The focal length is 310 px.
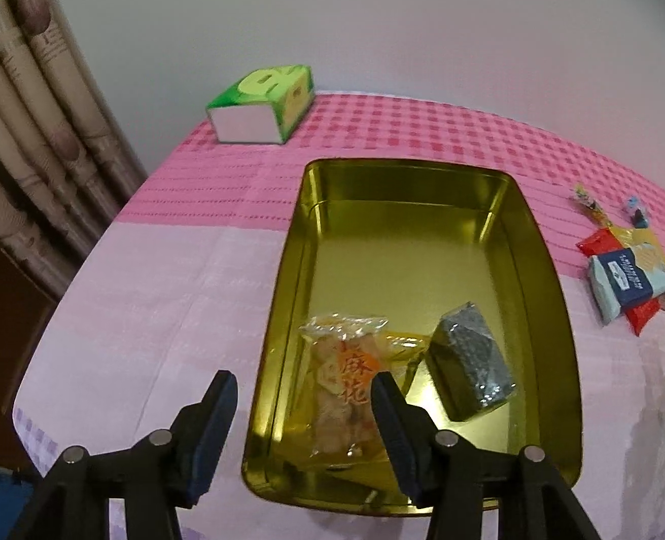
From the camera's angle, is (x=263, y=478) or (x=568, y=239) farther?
(x=568, y=239)

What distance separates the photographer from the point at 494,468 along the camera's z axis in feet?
0.208

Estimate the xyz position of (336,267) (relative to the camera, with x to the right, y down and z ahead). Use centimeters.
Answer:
(0.3, -0.2, 23.7)

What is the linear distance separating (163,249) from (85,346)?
120 millimetres

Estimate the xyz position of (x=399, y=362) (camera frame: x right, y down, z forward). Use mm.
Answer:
(40, 53, 174)

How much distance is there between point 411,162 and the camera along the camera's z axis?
9.36 inches

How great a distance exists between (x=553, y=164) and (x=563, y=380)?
30.9cm

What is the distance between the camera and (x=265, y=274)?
24.0 cm

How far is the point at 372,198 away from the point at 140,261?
227 millimetres

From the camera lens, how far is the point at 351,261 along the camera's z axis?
0.239 m

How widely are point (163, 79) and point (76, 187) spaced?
1.116ft

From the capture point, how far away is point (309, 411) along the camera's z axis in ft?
0.463

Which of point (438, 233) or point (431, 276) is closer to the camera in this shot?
point (431, 276)

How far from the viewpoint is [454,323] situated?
16.6 cm

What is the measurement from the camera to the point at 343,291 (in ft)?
0.734

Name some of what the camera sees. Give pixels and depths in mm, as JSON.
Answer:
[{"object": "tin", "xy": [557, 309], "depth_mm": 158}]

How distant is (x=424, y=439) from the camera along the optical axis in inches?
2.93

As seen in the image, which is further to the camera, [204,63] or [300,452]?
[204,63]
